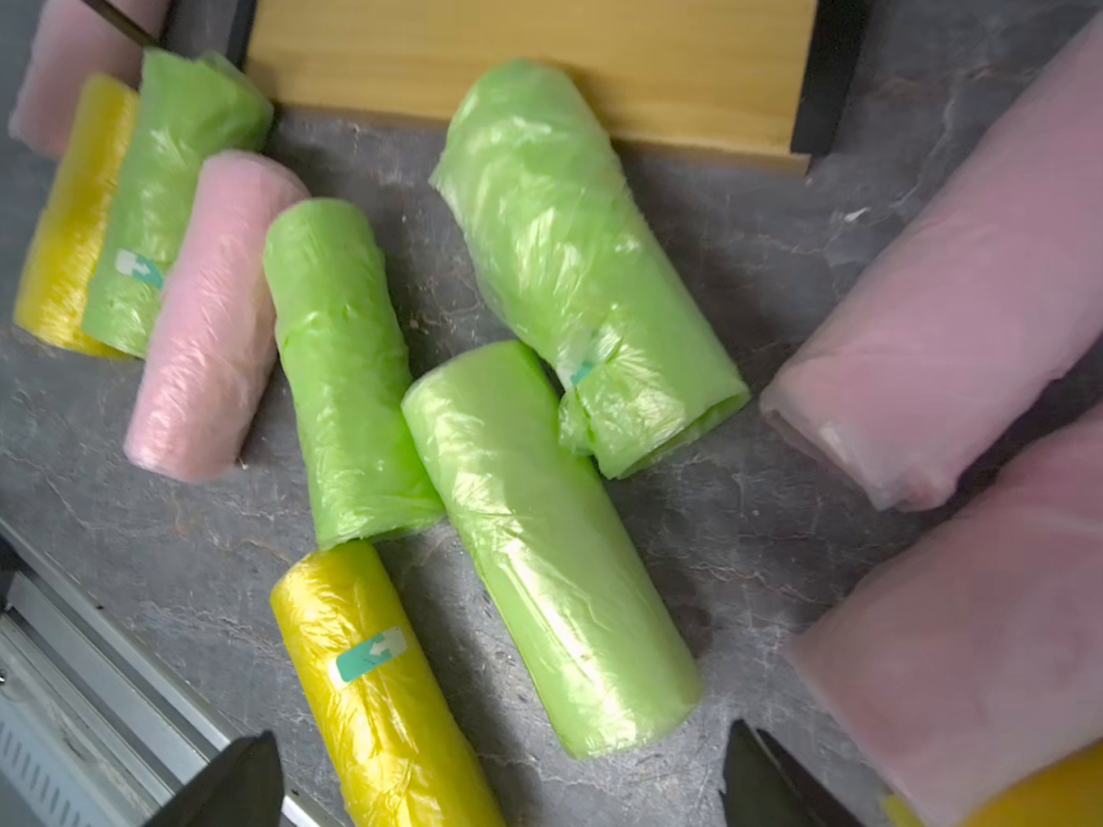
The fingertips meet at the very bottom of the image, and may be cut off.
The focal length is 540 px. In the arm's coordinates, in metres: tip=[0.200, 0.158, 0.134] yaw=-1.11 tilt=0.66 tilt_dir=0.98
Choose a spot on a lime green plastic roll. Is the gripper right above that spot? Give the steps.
Lime green plastic roll: pixel (579, 281)
Spot straight below the gripper: (594, 664)
Offset right in the picture ≈ -0.003 m
Offset up in the picture ≈ 0.120 m
Picture right, in the arm's axes = (cos(yaw), sin(yaw)) = (cos(-1.11), sin(-1.11)) = (0.445, -0.896)
Picture up, in the arm's axes = (-sin(yaw), cos(yaw)) = (0.896, 0.445)
Move = offset right × picture right + offset up × picture up = -0.003 × (0.445, -0.896) + 0.120 × (0.896, 0.445) = (0.106, 0.056) m
Target = tip + move = (0.200, 0.158) + (0.106, 0.056) = (0.306, 0.214) m
Length of the move = √(0.106² + 0.056²) = 0.120 m
Lined up (within 0.02 m)? 0.120 ≥ 0.02, so no
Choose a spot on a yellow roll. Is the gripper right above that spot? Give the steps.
Yellow roll: pixel (421, 804)
Spot straight below the gripper: (594, 664)
Offset right in the picture ≈ -0.062 m
Offset up in the picture ≈ -0.052 m
Picture right, in the arm's axes = (cos(yaw), sin(yaw)) = (cos(-1.11), sin(-1.11)) = (0.445, -0.896)
Picture up, in the arm's axes = (-sin(yaw), cos(yaw)) = (0.896, 0.445)
Move = offset right × picture right + offset up × picture up = -0.062 × (0.445, -0.896) + (-0.052) × (0.896, 0.445) = (-0.074, 0.032) m
Target = tip + move = (0.200, 0.158) + (-0.074, 0.032) = (0.126, 0.190) m
Length of the move = √((-0.074)² + 0.032²) = 0.081 m
Lined up (within 0.02 m)? 0.081 ≥ 0.02, so no
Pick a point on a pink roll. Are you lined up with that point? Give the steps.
Pink roll: pixel (929, 390)
Spot straight below the gripper: (594, 664)
Offset right in the picture ≈ 0.091 m
Offset up in the picture ≈ 0.075 m
Picture right, in the arm's axes = (cos(yaw), sin(yaw)) = (cos(-1.11), sin(-1.11)) = (0.445, -0.896)
Picture up, in the arm's axes = (-sin(yaw), cos(yaw)) = (0.896, 0.445)
Move = offset right × picture right + offset up × picture up = 0.091 × (0.445, -0.896) + 0.075 × (0.896, 0.445) = (0.108, -0.048) m
Target = tip + move = (0.200, 0.158) + (0.108, -0.048) = (0.308, 0.110) m
Length of the move = √(0.108² + (-0.048)²) = 0.118 m
Lined up (within 0.02 m)? 0.118 ≥ 0.02, so no
